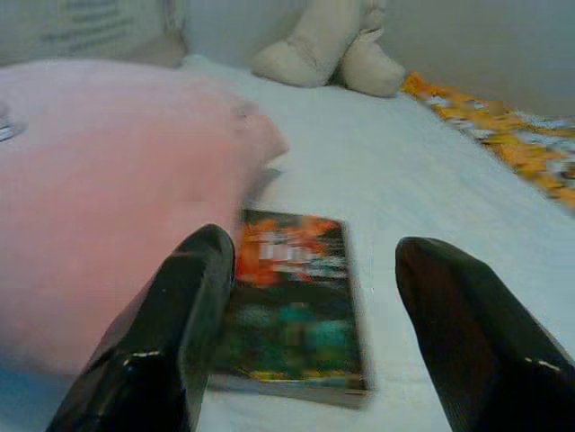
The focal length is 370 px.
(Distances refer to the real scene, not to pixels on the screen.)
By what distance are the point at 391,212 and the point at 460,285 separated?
1.223ft

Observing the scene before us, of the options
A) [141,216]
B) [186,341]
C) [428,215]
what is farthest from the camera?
[428,215]

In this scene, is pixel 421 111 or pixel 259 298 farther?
pixel 421 111

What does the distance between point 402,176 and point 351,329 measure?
33.4cm

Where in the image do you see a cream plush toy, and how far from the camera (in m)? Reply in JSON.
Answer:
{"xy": [327, 44], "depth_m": 0.971}

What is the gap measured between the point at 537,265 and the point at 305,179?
276 millimetres

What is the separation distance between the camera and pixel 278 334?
0.793ft

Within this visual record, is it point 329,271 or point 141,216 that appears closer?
point 141,216

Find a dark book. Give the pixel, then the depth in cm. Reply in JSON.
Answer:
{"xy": [293, 306], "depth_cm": 26.4}

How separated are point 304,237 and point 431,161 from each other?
1.231 feet

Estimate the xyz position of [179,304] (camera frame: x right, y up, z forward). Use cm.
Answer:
(-1.9, -1.6, 6.4)

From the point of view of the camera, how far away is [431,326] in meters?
0.083

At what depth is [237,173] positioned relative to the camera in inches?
12.13

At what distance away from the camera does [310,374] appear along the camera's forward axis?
0.222m

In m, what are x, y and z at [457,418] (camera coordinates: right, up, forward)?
(0.033, -0.040, 0.072)

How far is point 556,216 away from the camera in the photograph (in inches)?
20.11

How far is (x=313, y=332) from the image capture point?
247mm

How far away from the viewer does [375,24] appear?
107.7 cm

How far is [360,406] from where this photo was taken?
0.226 meters
